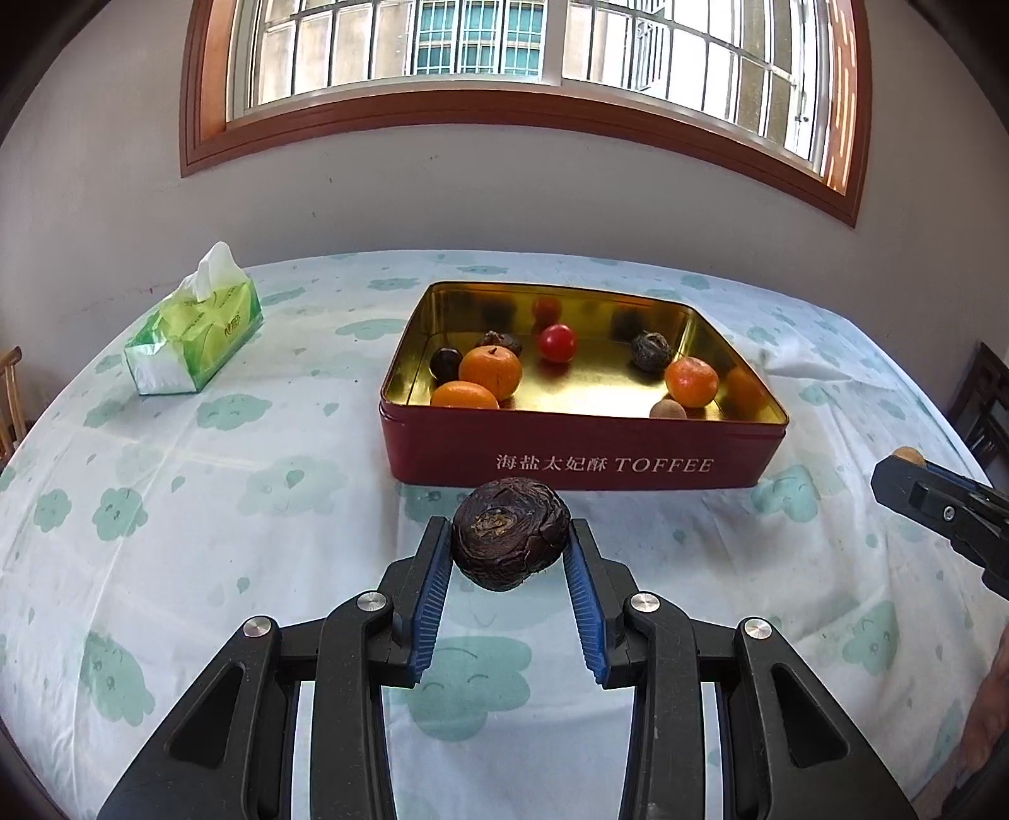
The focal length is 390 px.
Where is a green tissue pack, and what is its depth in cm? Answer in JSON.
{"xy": [208, 317], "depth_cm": 25.6}
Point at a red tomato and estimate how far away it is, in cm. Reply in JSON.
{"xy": [559, 342], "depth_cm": 29.1}
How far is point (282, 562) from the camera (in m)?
0.15
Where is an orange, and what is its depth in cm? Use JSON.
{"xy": [495, 368], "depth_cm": 24.3}
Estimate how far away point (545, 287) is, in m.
0.31
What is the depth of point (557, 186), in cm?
58.3
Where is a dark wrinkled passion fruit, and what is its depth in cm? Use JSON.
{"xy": [509, 528], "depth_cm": 10.9}
